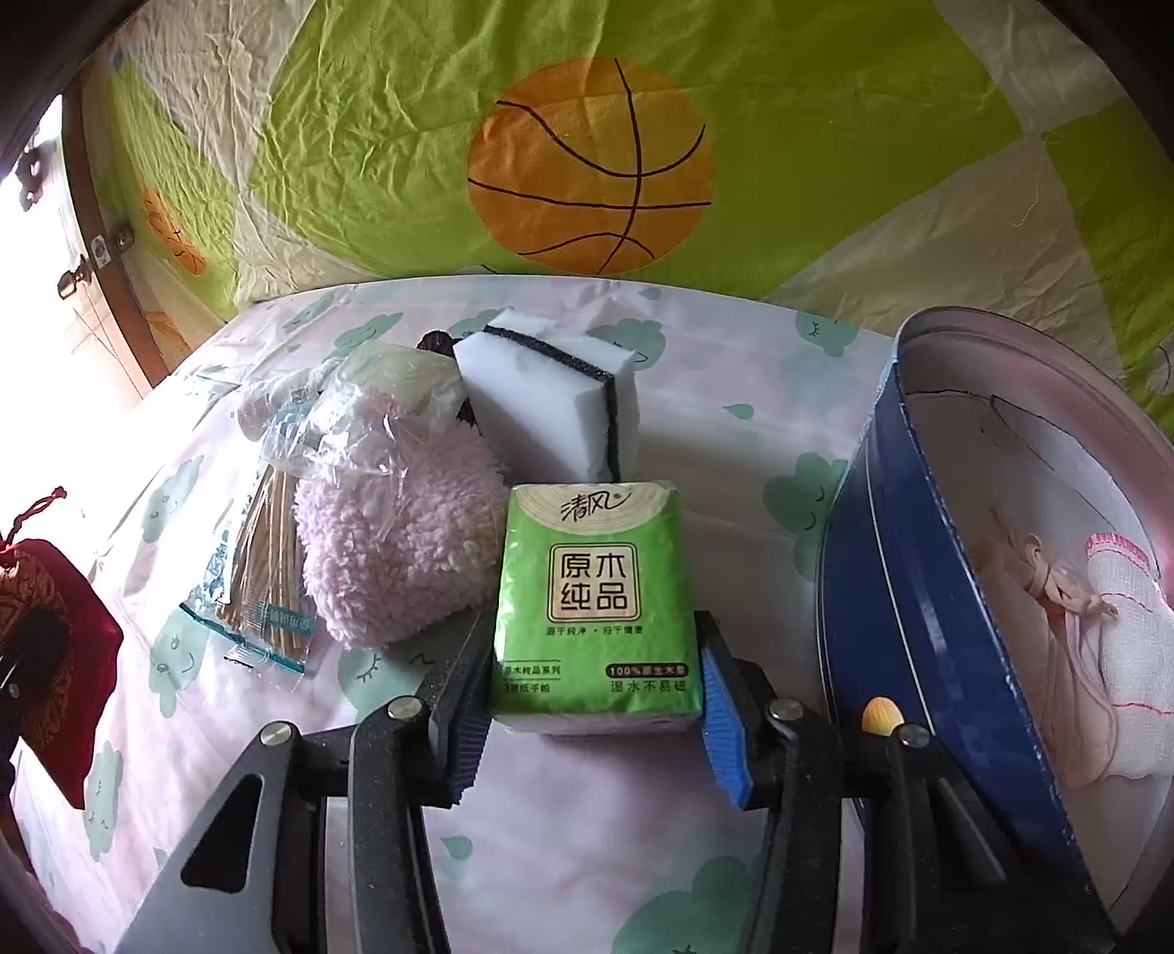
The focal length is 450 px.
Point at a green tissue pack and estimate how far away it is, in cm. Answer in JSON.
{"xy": [596, 634], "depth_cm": 10.0}
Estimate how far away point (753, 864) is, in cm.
8.4
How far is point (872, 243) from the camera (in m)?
0.194
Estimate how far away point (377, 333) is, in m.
0.277
